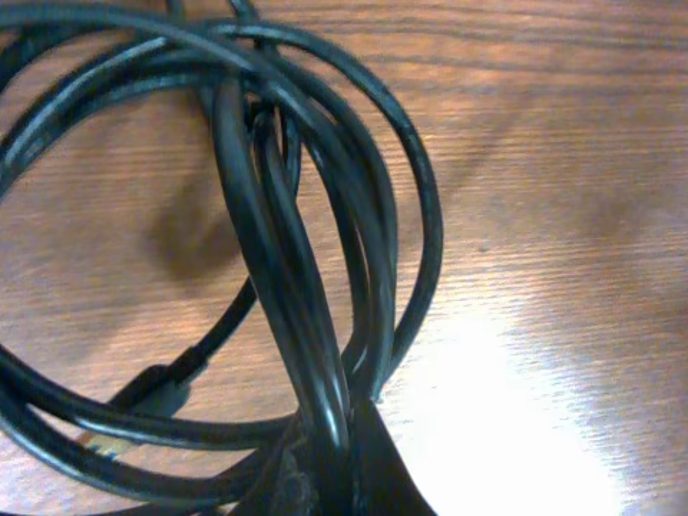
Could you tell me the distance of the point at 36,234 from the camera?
0.157m

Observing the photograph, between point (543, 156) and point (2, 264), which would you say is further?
point (543, 156)

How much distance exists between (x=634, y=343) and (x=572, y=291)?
3.8 centimetres

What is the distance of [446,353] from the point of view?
184 mm

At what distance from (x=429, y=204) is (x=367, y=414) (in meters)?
0.105

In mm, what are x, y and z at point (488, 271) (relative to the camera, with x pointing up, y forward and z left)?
(-5, 186, -58)

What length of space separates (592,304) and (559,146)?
68 mm

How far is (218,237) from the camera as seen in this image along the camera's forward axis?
16.7 cm

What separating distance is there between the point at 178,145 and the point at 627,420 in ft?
0.704

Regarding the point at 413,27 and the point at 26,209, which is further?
the point at 413,27

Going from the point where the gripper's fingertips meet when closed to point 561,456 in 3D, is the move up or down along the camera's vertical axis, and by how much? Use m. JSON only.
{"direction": "down", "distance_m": 0.049}

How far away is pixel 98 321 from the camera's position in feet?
0.526

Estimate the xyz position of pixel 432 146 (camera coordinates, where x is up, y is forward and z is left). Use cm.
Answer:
(4.3, 18.2, -3.4)

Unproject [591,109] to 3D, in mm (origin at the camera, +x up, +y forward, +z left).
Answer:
(63, 194, -104)

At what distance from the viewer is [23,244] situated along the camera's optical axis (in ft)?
0.512

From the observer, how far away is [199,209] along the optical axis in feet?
0.546

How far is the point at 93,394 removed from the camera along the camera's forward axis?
160mm

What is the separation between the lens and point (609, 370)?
0.197 meters

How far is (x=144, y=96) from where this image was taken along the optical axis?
16.2 centimetres

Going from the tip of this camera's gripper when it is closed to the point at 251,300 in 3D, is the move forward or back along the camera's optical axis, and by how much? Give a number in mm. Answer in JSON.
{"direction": "forward", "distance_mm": 71}

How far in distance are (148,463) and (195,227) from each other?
0.280 ft

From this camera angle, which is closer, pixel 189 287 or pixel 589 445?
pixel 189 287

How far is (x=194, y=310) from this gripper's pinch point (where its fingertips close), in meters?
0.090

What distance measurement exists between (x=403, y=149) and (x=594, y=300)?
0.103 m

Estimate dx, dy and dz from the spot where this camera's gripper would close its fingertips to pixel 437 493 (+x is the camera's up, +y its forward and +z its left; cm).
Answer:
(-6.0, 8.8, -3.7)
